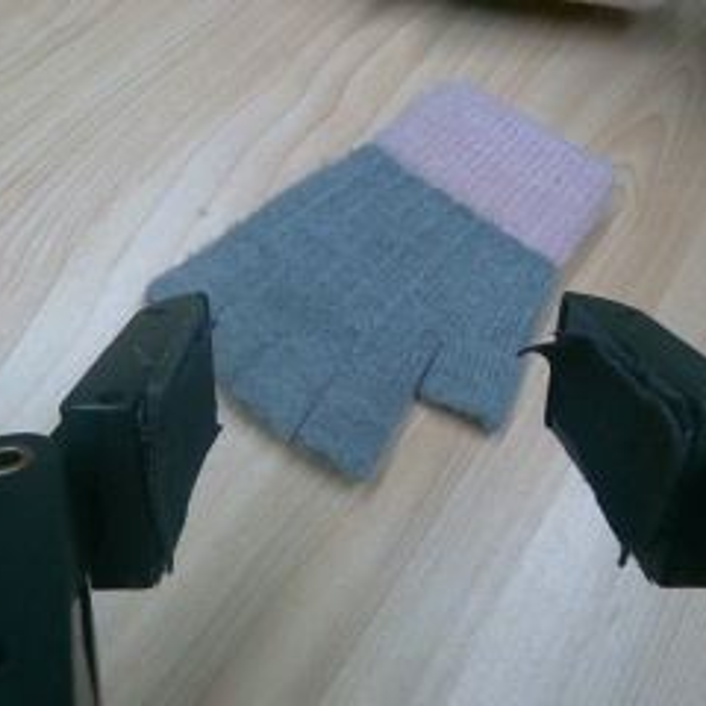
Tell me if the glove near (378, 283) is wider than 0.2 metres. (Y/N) N
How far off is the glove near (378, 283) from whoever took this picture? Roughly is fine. That's 21 centimetres.
